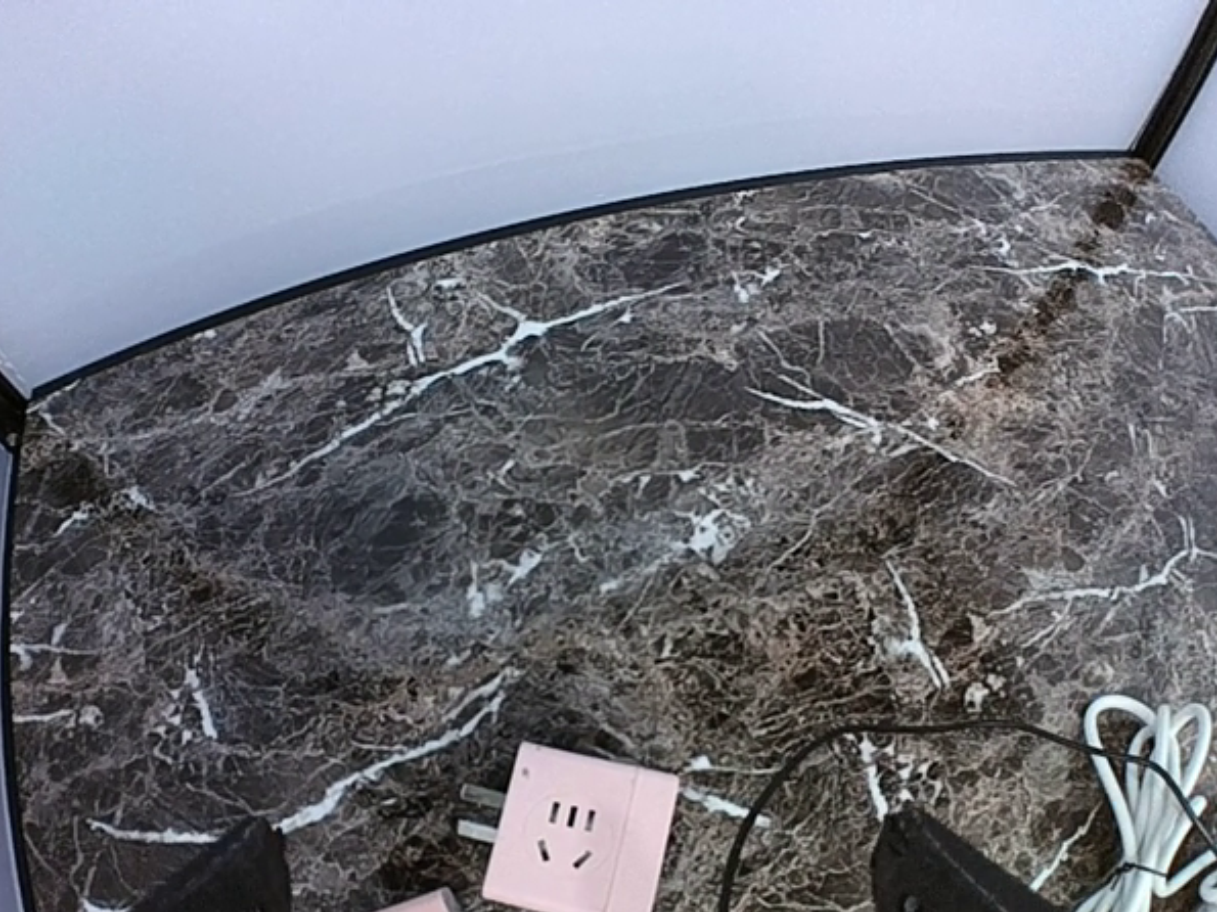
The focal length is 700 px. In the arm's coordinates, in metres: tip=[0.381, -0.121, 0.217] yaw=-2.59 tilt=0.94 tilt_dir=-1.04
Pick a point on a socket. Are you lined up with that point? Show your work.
Socket: pixel (586, 823)
Going straight down, the gripper lands at: (579, 865)
Offset right in the picture ≈ 0.002 m
Offset up in the picture ≈ 0.015 m
Picture right, in the arm's axes = (cos(yaw), sin(yaw)) = (cos(-2.59), sin(-2.59)) = (-0.852, -0.524)
Picture up, in the arm's axes = (-sin(yaw), cos(yaw)) = (0.524, -0.852)
Move = offset right × picture right + offset up × picture up = 0.002 × (-0.852, -0.524) + 0.015 × (0.524, -0.852) = (0.006, -0.014) m
New position = tip + move = (0.381, -0.121) + (0.006, -0.014) = (0.387, -0.135) m
Length of the move = √(0.006² + (-0.014)²) = 0.015 m
Lined up (within 0.02 m)? 0.015 < 0.02, so yes
